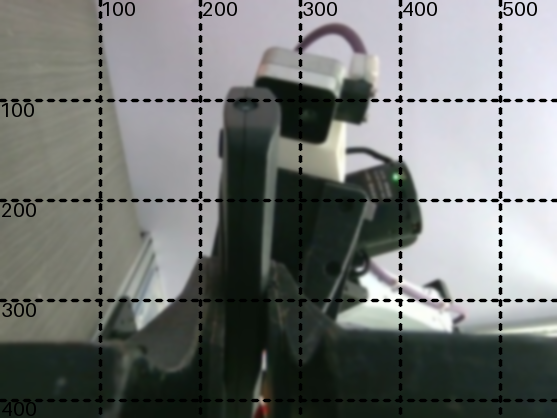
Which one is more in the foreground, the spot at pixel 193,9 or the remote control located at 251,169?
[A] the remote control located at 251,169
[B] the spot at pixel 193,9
[A]
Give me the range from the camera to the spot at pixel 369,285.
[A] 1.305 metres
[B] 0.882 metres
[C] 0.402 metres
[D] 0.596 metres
[C]
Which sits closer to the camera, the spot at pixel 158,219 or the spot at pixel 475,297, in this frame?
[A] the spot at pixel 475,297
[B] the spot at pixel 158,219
[B]
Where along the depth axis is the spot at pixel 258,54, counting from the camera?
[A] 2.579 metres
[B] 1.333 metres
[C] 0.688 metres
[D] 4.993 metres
[C]
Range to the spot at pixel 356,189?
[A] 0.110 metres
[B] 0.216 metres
[B]
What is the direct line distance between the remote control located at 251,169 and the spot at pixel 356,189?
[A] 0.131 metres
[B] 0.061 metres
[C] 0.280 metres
[A]
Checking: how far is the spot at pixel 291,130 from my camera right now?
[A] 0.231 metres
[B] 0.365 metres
[A]
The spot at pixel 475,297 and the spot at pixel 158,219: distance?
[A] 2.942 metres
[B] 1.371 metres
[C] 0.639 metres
[C]
